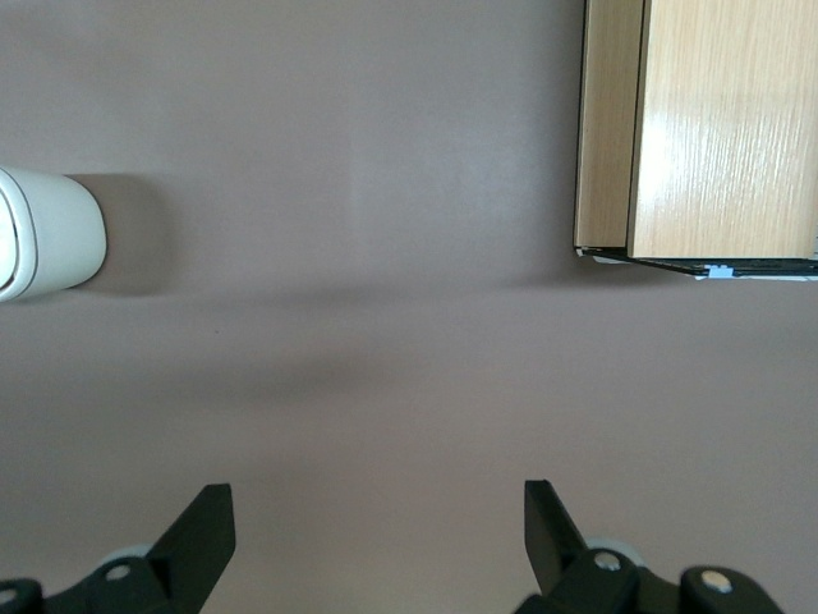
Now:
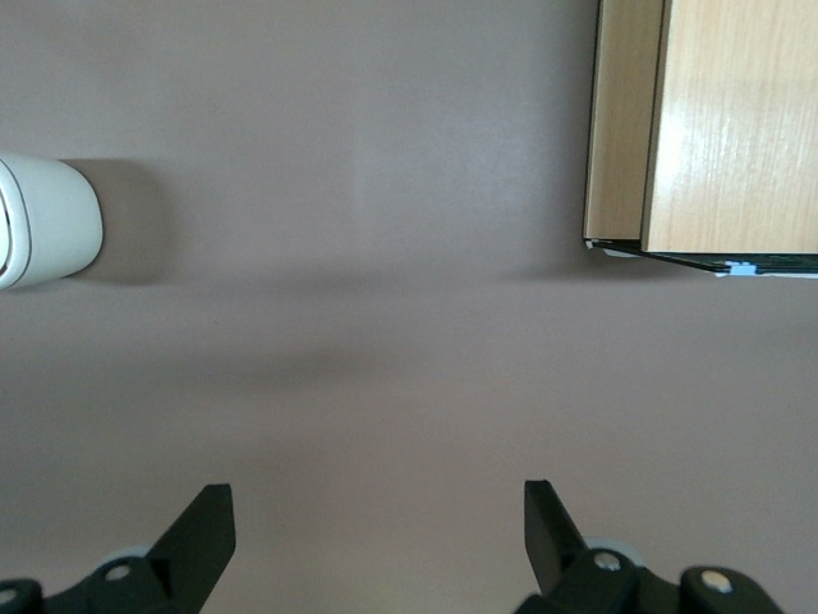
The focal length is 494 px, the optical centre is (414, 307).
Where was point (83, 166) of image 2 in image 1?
[88, 181]
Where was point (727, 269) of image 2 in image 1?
[706, 272]
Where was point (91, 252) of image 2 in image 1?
[95, 264]
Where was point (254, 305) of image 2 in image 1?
[254, 314]
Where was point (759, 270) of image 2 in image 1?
[737, 273]
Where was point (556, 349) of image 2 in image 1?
[550, 355]
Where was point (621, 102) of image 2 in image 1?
[607, 115]
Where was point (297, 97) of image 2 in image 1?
[294, 113]
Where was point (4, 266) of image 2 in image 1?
[11, 278]
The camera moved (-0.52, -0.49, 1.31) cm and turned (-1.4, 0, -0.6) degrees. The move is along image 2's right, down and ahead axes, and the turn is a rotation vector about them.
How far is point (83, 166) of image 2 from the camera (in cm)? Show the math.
In image 1: (88, 181)
Lens distortion: small
Corrected for the turn = (88, 181) rotated by (1.4, 0, 0.6) degrees = (87, 165)
Disparity in x = 87 − 83 = 4 px, too small to triangulate
Depth by eye ≈ 53.2 cm
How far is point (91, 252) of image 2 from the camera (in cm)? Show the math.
In image 1: (95, 264)
Lens distortion: small
Corrected for the turn = (95, 264) rotated by (1.4, 0, 0.6) degrees = (95, 248)
Disparity in x = 95 − 91 = 4 px, too small to triangulate
Depth by eye ≈ 52.9 cm
